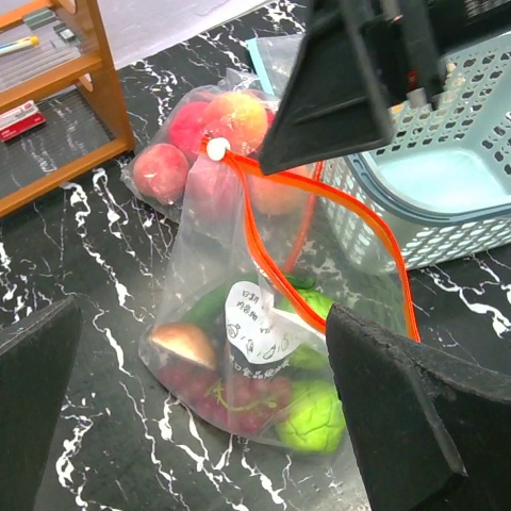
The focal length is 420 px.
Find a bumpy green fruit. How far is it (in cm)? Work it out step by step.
Position in the image: (313, 428)
Opposite edges: (300, 450), (328, 385)
Span in the image = √((328 - 300)² + (450 - 385)²) = 71 px
Real span ≈ 6.4 cm
Distance from the camera = focal length × real span / span in the image = 420 × 6.4 / 71 = 37.9 cm
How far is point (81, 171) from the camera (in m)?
0.562
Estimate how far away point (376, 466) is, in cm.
10.5
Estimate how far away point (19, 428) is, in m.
0.104
